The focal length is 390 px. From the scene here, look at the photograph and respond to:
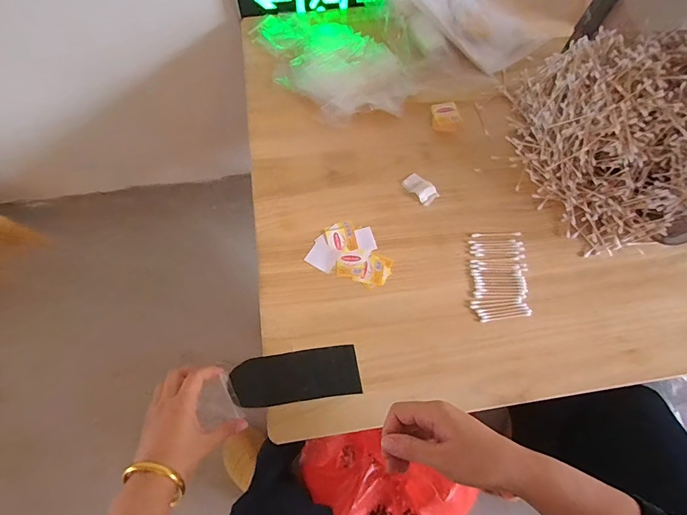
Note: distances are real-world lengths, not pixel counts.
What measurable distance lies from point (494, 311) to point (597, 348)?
0.144m

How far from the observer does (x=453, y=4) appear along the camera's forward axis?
0.733m

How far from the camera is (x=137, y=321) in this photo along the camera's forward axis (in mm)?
1063

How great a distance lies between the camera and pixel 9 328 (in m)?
1.055

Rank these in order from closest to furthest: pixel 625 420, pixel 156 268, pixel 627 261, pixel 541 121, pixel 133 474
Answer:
pixel 133 474, pixel 625 420, pixel 627 261, pixel 541 121, pixel 156 268

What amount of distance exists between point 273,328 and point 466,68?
575mm

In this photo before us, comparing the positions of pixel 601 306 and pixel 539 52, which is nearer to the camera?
pixel 601 306

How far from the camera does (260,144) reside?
650 millimetres

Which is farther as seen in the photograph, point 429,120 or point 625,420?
point 429,120

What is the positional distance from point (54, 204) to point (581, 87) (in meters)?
1.412

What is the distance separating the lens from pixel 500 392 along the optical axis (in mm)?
502

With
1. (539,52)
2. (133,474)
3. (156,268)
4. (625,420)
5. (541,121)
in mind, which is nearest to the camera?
(133,474)

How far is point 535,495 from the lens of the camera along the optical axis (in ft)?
1.063

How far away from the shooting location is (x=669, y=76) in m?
0.548

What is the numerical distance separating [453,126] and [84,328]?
3.533 ft

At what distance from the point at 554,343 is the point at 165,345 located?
912mm

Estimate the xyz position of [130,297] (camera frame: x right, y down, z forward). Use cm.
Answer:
(-58.1, 11.0, 107.0)

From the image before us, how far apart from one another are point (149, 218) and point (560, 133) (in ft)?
3.391

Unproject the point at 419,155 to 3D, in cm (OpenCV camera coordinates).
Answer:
(12.8, -17.1, 65.5)

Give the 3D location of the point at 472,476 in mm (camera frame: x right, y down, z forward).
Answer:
(112, 191, 341)

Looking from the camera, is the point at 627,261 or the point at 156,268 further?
the point at 156,268

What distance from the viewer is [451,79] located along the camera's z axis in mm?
711

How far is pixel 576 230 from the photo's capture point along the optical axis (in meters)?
0.594
